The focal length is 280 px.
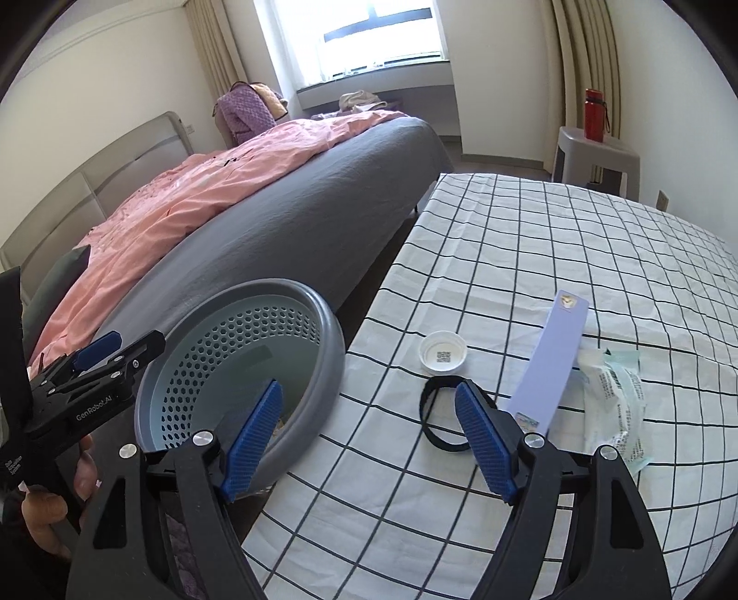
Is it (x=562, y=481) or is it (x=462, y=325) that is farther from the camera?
(x=462, y=325)

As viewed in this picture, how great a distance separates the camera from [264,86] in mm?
1395

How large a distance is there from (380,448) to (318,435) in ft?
0.158

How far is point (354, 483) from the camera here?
0.170 metres

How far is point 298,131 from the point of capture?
0.845 meters

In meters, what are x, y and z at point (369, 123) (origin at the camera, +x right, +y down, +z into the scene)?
(-0.001, -0.636, 0.824)

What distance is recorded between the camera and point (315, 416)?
19.5 centimetres

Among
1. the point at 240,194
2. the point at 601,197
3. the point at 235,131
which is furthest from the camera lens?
the point at 235,131

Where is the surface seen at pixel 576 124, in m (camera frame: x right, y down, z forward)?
(1.118, -0.999, 0.968)

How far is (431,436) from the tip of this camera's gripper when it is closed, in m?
0.086

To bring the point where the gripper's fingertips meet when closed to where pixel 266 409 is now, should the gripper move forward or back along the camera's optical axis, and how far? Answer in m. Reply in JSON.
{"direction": "back", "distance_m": 0.034}

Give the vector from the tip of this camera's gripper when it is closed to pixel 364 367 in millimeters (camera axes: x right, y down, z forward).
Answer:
(-6, 13, 108)

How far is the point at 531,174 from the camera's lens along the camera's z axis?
1421 millimetres

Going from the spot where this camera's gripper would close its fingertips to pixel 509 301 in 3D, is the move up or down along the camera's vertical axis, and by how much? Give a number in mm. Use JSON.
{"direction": "up", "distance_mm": 44}

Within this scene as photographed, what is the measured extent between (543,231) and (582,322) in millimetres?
206

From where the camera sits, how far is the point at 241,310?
0.358m

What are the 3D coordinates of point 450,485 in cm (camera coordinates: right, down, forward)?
(5.4, 11.8, 15.8)

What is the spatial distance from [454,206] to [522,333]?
0.768 feet

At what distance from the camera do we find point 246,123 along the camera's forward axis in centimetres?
143.2

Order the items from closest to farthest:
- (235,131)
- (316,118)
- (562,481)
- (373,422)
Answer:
(562,481)
(373,422)
(235,131)
(316,118)

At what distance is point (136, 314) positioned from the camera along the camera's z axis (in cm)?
34.4

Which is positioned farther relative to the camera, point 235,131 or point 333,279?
point 235,131

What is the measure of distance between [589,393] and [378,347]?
18.4 cm

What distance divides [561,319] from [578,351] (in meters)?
0.028

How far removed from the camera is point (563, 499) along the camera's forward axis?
125mm

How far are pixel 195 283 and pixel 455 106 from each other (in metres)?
2.274

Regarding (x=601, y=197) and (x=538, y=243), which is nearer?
(x=538, y=243)
